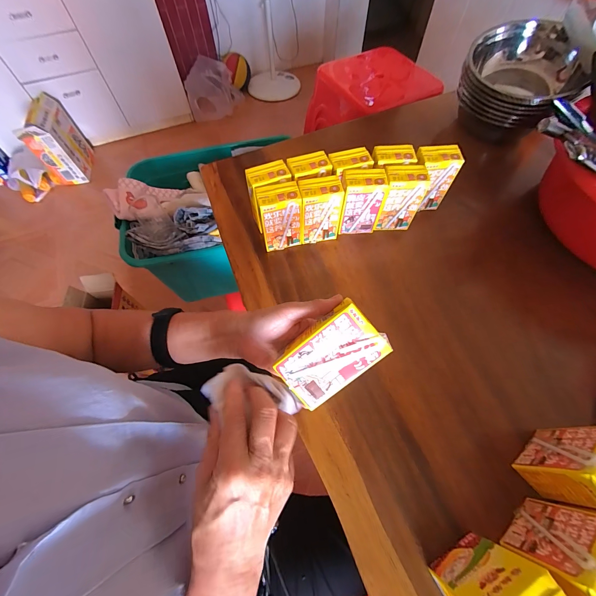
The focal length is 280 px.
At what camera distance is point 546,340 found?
0.424 metres

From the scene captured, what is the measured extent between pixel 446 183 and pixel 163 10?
229.0cm

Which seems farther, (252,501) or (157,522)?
(157,522)

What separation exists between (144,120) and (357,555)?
2.350 meters

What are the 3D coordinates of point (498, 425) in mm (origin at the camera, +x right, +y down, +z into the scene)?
(259, 165, 359)

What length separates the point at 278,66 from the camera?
2052 mm

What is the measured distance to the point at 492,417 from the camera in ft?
1.192

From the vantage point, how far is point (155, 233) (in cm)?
70.0

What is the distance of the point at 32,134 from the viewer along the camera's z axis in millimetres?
1400

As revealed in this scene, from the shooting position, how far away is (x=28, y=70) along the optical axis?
1.448 m

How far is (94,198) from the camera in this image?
1.636 m

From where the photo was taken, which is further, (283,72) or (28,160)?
(283,72)

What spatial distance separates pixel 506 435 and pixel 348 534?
23.2 centimetres

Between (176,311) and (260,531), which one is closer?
(260,531)

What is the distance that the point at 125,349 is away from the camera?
0.330m

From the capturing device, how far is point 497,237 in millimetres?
523

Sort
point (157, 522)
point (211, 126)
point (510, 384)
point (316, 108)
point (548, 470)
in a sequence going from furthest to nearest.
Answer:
point (211, 126), point (316, 108), point (510, 384), point (548, 470), point (157, 522)

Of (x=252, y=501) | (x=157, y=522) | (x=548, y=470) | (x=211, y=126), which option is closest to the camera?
(x=252, y=501)

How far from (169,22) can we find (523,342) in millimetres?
2574

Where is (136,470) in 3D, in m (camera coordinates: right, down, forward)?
(-0.136, 0.146, 0.235)

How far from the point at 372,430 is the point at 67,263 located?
164.1 centimetres

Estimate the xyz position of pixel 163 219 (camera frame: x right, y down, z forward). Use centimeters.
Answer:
(-36.0, -21.1, 74.4)

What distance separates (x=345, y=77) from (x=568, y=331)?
84.6cm
